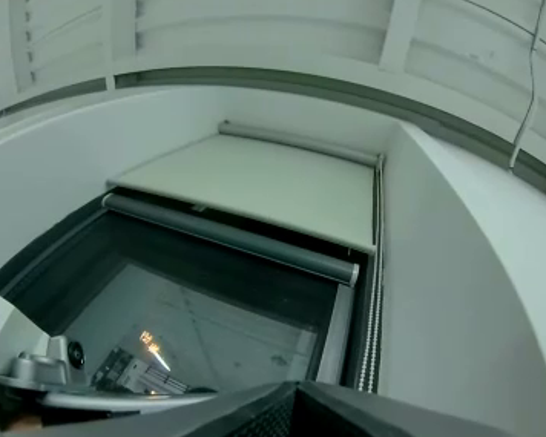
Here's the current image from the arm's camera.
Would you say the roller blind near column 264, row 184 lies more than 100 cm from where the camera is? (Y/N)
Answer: N
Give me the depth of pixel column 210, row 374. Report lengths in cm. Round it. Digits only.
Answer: 28
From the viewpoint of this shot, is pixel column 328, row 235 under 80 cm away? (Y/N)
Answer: Y
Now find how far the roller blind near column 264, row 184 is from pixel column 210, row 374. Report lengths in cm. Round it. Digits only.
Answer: 51
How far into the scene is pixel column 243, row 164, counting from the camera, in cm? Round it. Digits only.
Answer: 79
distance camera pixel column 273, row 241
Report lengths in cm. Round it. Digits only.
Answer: 49
